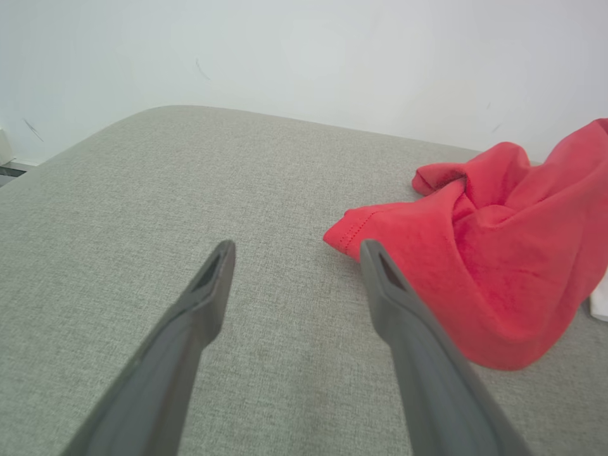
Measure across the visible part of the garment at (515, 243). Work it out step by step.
Physical size ≈ 12.3 cm
Endpoints: (467, 162), (566, 328)
Apparent size = √((566 - 467)² + (328 - 162)²) = 193 px
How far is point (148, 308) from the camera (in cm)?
18.3
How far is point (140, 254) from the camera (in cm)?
21.1
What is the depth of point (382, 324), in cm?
8.6
